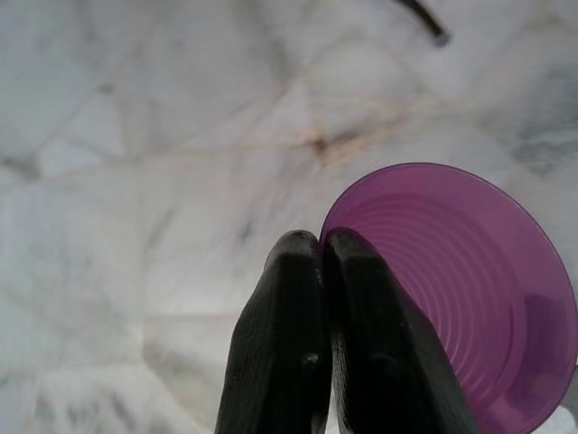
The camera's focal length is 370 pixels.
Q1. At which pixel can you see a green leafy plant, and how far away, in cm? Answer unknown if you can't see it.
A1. unknown

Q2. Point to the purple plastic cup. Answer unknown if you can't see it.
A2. 452,289

